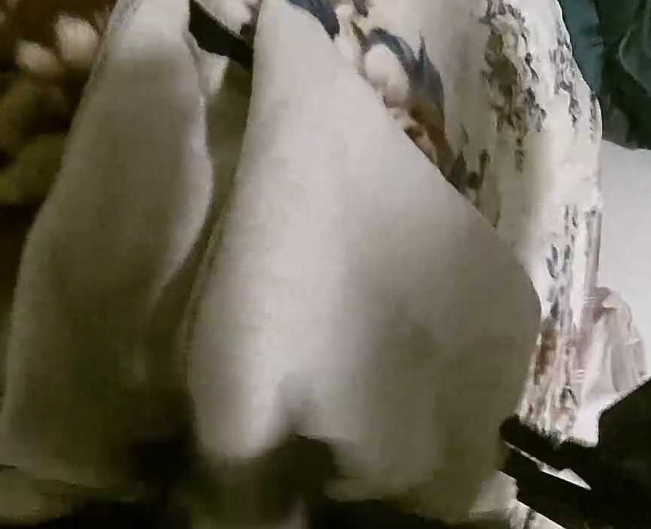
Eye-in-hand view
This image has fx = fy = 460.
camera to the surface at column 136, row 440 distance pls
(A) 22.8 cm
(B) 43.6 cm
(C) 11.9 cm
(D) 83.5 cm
C
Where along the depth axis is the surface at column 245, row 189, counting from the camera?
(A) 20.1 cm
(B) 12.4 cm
B
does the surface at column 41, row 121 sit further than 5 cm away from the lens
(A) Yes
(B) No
A
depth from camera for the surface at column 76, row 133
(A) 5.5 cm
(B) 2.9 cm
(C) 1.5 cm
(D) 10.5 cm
D
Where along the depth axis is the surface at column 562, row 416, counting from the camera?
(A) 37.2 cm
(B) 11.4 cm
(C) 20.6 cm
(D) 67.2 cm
D
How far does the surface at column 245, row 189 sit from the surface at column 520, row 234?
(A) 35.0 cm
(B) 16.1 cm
A
